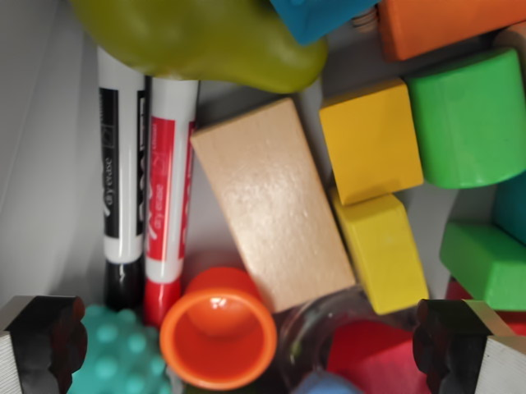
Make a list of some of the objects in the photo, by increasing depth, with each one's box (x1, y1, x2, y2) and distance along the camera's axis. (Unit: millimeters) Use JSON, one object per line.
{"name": "green pear", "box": [71, 0, 327, 94], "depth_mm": 137}
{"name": "green block", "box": [407, 48, 526, 189], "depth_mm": 155}
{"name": "orange block", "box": [379, 0, 526, 60], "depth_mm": 160}
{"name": "yellow block", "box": [320, 80, 423, 204], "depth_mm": 161}
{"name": "yellow block", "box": [331, 190, 428, 314], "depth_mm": 161}
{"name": "teal spiky ball", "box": [68, 305, 171, 394], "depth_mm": 170}
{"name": "red dry erase marker", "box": [144, 78, 199, 328], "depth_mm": 170}
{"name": "green block", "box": [441, 222, 526, 311], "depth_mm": 171}
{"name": "natural wooden block", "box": [191, 98, 355, 312], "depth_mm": 173}
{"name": "red plastic object", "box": [327, 321, 429, 394], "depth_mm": 182}
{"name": "orange plastic cup", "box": [160, 268, 277, 390], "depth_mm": 214}

